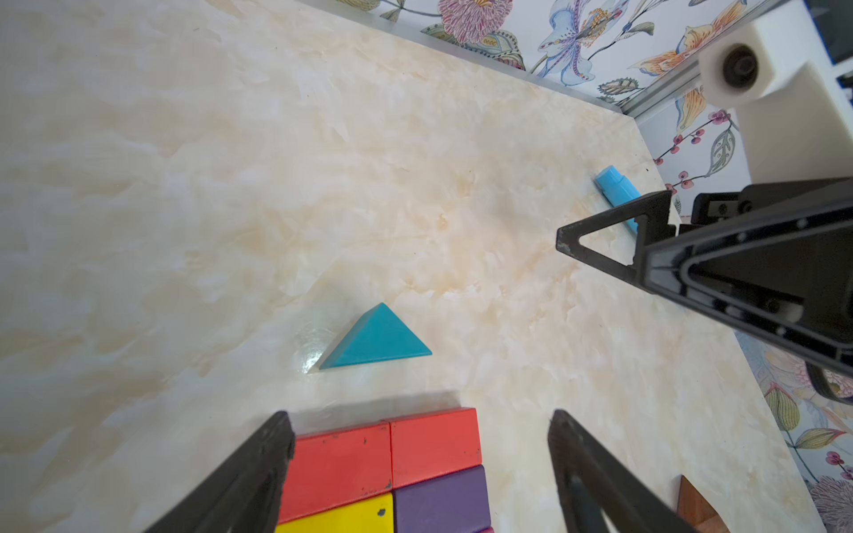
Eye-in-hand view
Input: For alignment with the light-blue tube at column 615, row 187, would you move the gripper left or right?
Options: right | left
Output: right
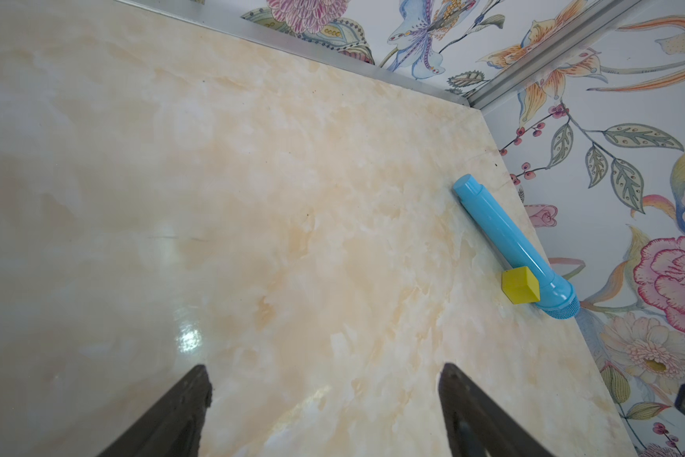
Input: For alignment with the yellow cube, would you move the gripper left or right?
Options: right | left
Output: right
